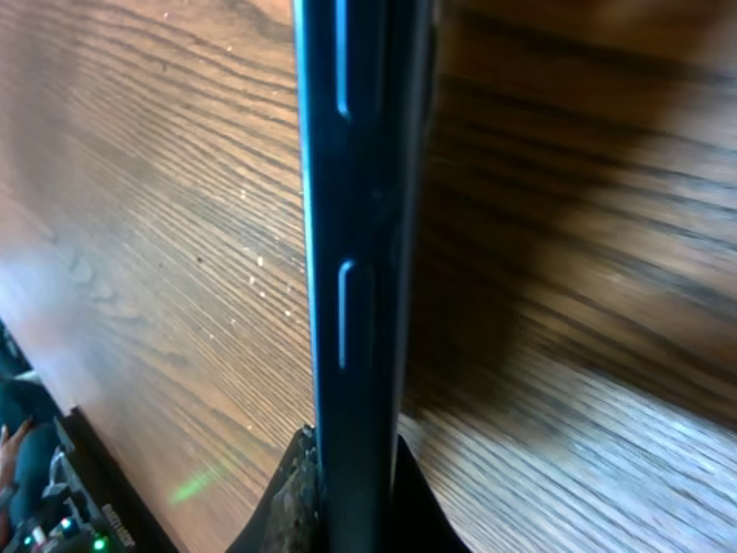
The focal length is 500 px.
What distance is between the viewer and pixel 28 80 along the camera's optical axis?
11.24 inches

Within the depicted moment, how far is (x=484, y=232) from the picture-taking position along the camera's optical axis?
10.5cm

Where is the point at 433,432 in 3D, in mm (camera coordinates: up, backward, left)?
(-42, -133, -17)

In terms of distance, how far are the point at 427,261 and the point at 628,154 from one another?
4.9 cm

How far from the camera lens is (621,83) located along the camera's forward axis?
0.079 m

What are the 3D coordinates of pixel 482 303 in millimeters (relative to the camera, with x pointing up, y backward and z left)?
(-6, -110, -25)

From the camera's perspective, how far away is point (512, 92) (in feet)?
0.301

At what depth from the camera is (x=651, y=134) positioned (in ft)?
0.257

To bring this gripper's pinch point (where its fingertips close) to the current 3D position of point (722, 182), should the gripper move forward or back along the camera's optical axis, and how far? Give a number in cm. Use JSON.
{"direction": "back", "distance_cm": 2.1}

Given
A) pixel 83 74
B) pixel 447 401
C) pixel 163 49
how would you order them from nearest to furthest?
pixel 447 401 < pixel 163 49 < pixel 83 74

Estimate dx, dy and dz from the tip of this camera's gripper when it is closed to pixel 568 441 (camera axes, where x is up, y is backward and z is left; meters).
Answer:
(-0.001, -0.010, -0.043)

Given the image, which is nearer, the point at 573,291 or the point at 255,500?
the point at 573,291

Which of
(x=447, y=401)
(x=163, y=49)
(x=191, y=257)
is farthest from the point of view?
(x=191, y=257)

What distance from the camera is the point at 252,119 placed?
0.484 feet

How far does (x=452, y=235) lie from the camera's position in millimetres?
111

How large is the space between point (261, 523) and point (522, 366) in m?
0.067

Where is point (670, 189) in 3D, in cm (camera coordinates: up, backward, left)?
(1.4, -7.9, -4.8)

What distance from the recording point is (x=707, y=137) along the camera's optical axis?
0.074 meters

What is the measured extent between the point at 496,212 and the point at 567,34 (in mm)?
34

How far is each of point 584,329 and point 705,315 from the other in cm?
2.0

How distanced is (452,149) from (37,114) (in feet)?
0.955

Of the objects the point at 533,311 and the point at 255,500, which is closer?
the point at 533,311

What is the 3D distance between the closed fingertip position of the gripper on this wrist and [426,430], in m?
0.043

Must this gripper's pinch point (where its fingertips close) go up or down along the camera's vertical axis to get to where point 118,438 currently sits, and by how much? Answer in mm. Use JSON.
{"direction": "down", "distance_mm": 91}

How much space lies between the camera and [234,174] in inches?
6.39

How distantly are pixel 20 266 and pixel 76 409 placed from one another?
143 mm

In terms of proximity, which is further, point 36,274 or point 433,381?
point 36,274
